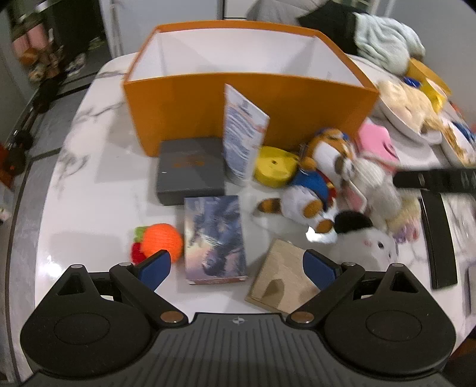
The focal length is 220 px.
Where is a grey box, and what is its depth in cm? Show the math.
Position in the image: (190, 170)
Opposite edges: (156, 173), (225, 168)
Apparent size = sqrt((225 - 156)^2 + (173 - 168)^2) = 69 px
Actual size: about 7.3 cm
Distance = focal length * actual size / apparent size = 220 * 7.3 / 69 = 23.3 cm
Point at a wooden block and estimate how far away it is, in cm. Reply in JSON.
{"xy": [284, 280], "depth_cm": 20.1}
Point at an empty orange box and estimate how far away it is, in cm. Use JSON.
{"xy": [307, 107], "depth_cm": 22.2}
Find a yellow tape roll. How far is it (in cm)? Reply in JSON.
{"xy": [275, 167], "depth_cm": 25.2}
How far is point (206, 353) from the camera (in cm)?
4.6
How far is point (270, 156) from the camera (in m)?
0.260
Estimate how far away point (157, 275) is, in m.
0.114
